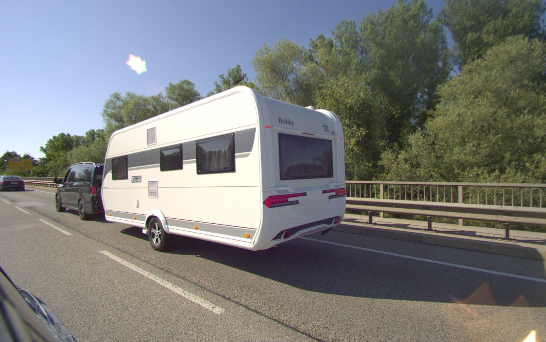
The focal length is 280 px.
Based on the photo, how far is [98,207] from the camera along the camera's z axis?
8.52m

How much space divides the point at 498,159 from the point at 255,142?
8552mm

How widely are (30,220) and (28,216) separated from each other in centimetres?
117

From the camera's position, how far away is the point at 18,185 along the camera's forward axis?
86.6 ft

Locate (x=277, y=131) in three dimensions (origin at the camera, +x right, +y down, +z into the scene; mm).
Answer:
(106, -444, 3390)

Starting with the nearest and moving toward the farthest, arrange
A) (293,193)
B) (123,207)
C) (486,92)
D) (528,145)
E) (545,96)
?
(293,193) → (123,207) → (528,145) → (545,96) → (486,92)

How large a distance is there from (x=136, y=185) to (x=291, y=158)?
13.6 ft

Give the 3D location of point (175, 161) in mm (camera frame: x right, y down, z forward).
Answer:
(-1644, -154, 5024)

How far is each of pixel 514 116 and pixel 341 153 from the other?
851 centimetres

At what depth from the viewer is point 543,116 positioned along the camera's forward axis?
7.73 metres

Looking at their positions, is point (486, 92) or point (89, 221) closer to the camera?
point (89, 221)

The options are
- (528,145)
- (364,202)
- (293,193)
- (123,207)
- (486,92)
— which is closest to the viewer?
(293,193)

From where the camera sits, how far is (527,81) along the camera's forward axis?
31.0ft

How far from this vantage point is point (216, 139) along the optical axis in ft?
13.8

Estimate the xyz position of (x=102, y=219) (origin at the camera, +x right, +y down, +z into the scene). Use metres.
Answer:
(-5.31, 1.53, 9.06)

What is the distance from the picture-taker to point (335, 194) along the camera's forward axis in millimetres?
3933

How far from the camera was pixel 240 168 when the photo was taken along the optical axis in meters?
3.79

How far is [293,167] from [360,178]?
198cm

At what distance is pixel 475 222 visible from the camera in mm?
7298

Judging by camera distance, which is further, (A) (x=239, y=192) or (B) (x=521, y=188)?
(B) (x=521, y=188)

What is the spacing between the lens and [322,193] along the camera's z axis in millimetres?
3624

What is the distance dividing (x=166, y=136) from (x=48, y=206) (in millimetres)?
11966
